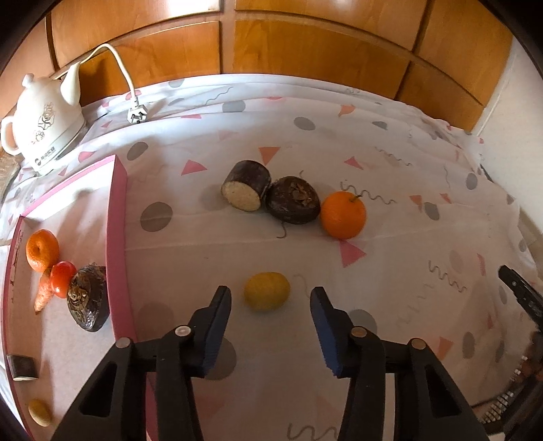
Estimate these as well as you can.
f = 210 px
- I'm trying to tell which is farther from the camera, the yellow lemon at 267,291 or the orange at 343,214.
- The orange.
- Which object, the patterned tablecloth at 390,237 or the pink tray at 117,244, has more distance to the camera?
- The patterned tablecloth.
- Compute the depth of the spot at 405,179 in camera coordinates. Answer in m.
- 0.229 metres.
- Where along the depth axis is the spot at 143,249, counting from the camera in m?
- 0.143 metres.
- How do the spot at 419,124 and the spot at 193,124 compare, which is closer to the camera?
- The spot at 193,124.
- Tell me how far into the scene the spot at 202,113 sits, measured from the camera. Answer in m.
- 0.223 metres.
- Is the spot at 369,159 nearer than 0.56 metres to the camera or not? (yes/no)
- Yes.
